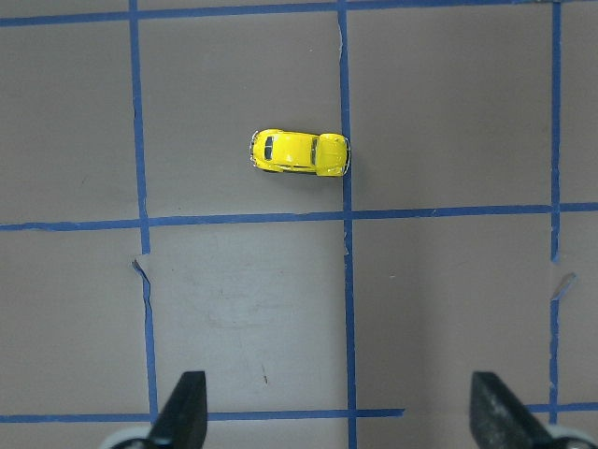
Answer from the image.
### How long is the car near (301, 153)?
11.1 centimetres

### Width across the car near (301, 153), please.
4.3 centimetres

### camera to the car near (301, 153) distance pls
46.5 centimetres

